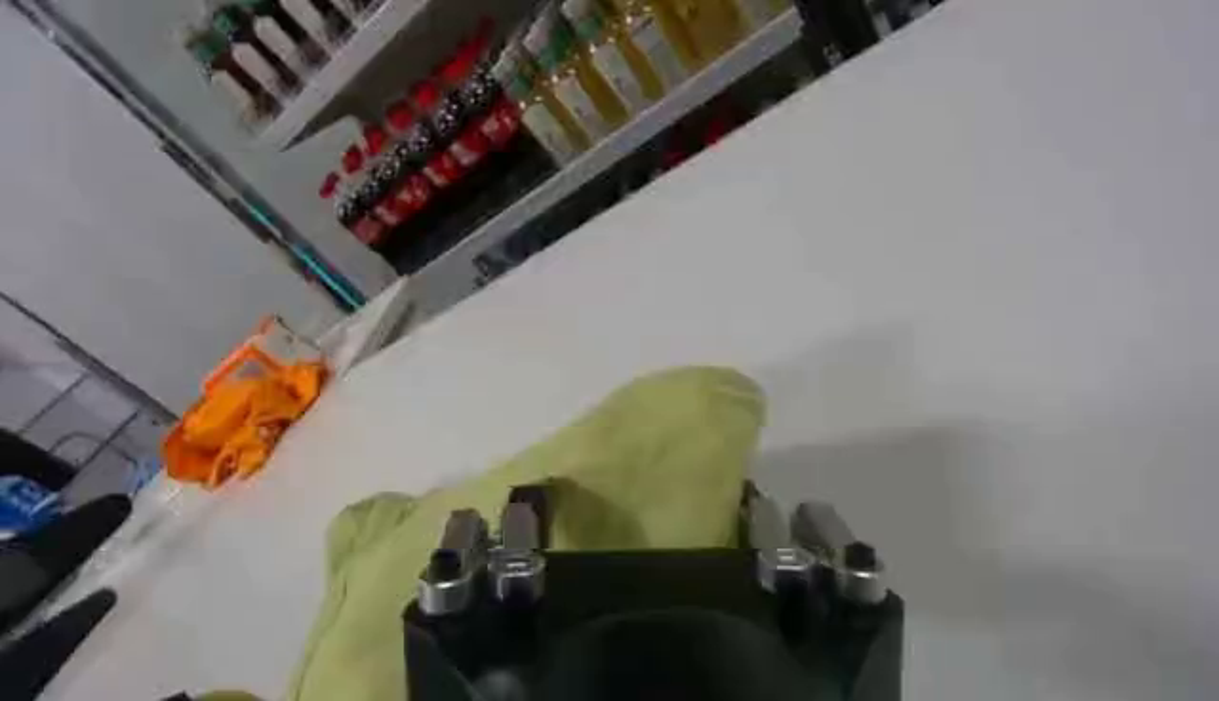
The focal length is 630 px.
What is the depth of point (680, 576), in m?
0.14
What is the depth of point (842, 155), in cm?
36.2
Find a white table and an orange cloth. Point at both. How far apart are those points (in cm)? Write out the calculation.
White table: pixel (953, 286), depth ≈ 23.9 cm
Orange cloth: pixel (239, 420), depth ≈ 81.2 cm
Difference across the image ≈ 62.6 cm
Depth difference = 81.2 - 23.9 = 57.3 cm
Distance = sqrt(difference across the image^2 + depth difference^2) = sqrt(62.6^2 + 57.3^2) = 84.9 cm
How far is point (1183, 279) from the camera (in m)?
0.18
